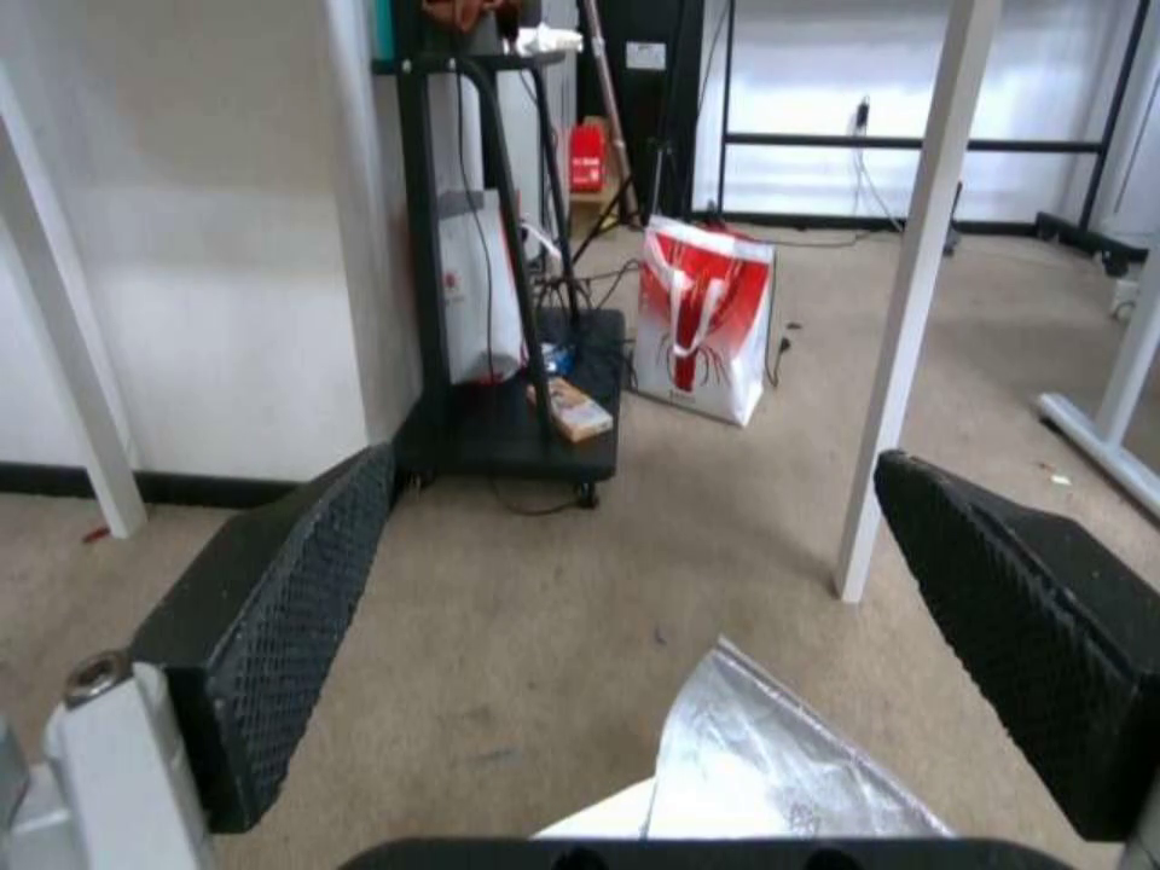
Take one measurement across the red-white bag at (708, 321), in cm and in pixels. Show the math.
Actual span ≈ 28.7 cm
Edge pixels: (638, 314), (768, 328)
Apparent span = √((768 − 638)² + (328 − 314)²) = 131 px
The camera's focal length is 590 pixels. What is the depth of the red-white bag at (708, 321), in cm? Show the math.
Depth = focal length × actual span / apparent span = 590 × 28.7 / 131 = 129.3 cm
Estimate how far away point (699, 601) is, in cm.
90.2
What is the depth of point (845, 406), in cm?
139.7
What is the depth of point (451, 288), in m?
1.092
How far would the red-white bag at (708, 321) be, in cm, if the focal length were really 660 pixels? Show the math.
Depth = focal length × actual span / apparent span = 660 × 28.7 / 131 = 144.6 cm
